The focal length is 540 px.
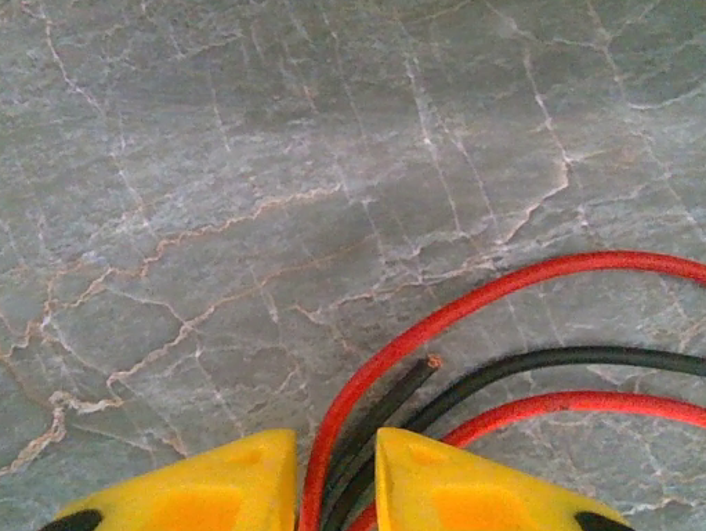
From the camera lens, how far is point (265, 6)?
0.326 feet

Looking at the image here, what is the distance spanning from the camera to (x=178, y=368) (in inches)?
4.02

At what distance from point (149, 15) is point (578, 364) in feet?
0.339

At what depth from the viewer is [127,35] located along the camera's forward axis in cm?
10.0

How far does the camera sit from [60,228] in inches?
4.01

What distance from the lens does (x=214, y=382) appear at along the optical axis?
0.335 feet

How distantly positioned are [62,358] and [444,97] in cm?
8.8

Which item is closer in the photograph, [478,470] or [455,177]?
[478,470]

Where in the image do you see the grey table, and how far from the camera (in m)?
(165, 132), 0.101 m

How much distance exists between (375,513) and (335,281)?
0.043 metres

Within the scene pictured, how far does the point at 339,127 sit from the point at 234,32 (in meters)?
0.027

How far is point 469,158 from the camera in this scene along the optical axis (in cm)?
9.9

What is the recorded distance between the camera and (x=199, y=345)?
102 millimetres

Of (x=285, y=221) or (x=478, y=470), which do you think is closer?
(x=478, y=470)

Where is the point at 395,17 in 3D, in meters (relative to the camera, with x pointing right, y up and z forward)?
(0.008, 0.046, 0.099)

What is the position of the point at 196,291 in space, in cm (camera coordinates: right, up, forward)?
(-3.0, -0.5, 10.2)

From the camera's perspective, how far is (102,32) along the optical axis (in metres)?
0.100
